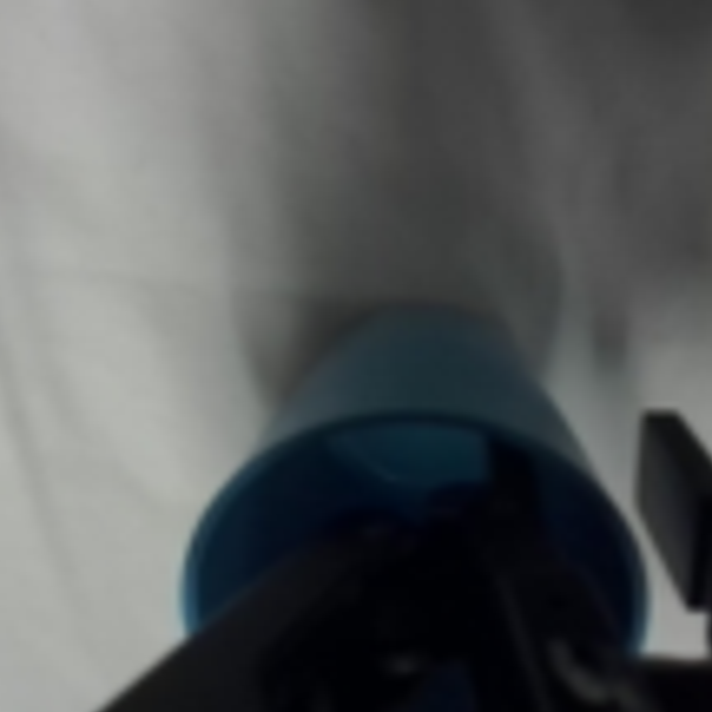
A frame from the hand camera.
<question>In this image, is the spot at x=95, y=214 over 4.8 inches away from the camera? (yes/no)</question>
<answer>Yes.</answer>
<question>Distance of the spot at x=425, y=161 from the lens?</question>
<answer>7.2 inches.</answer>
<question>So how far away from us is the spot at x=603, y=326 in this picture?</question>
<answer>7.6 inches.</answer>
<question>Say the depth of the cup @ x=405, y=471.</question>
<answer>8.0 inches.</answer>
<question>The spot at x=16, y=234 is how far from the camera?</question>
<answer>8.1 inches.</answer>
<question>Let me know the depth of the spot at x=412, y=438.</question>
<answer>7.9 inches.</answer>
